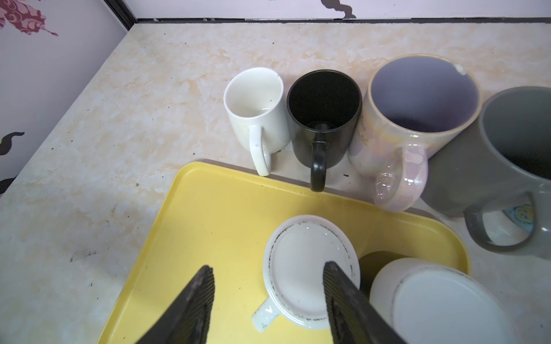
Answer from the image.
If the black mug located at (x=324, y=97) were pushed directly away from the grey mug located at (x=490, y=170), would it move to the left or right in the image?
left
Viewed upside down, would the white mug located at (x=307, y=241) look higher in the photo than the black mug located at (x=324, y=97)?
yes
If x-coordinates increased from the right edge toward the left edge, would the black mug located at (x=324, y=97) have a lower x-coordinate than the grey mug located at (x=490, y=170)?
no
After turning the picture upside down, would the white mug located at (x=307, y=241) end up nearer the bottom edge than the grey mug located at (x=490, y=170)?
no
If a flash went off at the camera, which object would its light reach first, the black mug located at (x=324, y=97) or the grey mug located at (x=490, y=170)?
the grey mug
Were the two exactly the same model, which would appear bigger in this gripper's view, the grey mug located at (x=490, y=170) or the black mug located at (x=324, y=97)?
the grey mug
